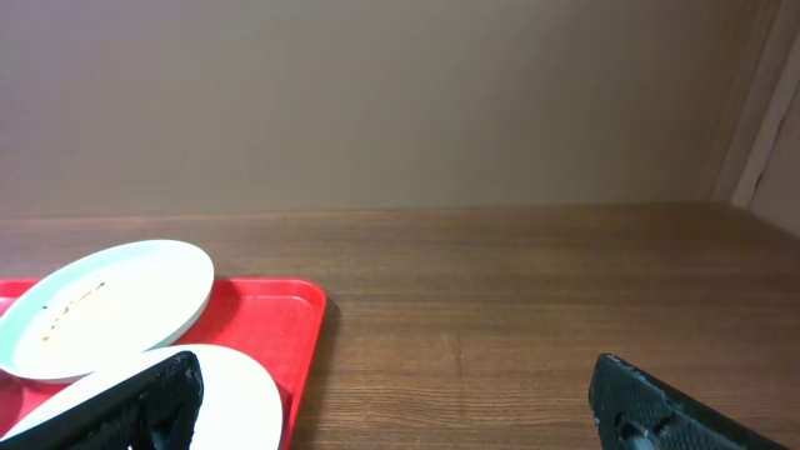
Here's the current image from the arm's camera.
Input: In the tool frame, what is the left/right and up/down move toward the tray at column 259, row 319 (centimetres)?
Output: Move the gripper 13.5cm to the left and 17.8cm down.
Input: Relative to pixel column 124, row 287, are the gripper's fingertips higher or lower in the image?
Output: In the image, the gripper's fingertips appear lower than pixel column 124, row 287.
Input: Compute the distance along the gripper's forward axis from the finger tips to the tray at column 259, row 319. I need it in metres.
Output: Around 0.247m forward.
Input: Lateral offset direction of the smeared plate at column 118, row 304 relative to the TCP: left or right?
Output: Easy: left.
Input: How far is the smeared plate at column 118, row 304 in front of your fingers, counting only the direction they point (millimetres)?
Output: Roughly 264mm.
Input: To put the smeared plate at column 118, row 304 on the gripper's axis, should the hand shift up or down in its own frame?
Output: You'd move down.
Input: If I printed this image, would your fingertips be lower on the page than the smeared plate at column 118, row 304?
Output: Yes.
